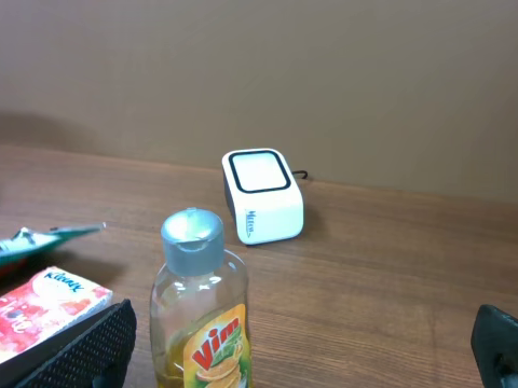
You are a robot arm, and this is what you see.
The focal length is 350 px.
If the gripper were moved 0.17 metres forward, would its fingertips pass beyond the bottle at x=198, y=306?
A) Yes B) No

A

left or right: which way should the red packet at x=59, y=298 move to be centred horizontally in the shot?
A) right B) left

A

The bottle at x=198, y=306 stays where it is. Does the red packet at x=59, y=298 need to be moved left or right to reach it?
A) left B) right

B

